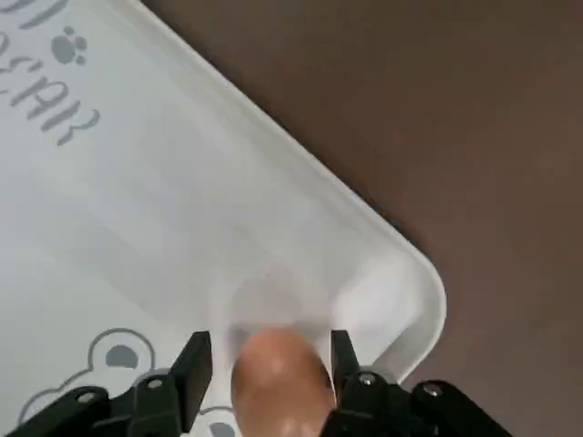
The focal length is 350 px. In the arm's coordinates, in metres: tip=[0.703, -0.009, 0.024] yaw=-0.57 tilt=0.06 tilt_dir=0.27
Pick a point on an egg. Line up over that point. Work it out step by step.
Egg: at (282, 393)
Spot straight below the gripper: (273, 343)
Error right in the image ≈ 0.004 m
Error up in the image ≈ -0.009 m
Image right, in the arm's axes = (cos(yaw), sin(yaw)) = (cos(-0.57), sin(-0.57)) = (0.842, -0.540)
Image up, in the arm's axes = (-sin(yaw), cos(yaw)) = (0.540, 0.842)
Move = error right × image right + error up × image up = 0.004 × (0.842, -0.540) + (-0.009) × (0.540, 0.842) = (-0.001, -0.010) m
New position = tip + move = (0.703, -0.009) + (-0.001, -0.010) = (0.702, -0.019) m
Distance to move = √((-0.001)² + (-0.010)²) = 0.010 m
Lined up before moving (within 0.02 m)? 0.010 < 0.02, so yes
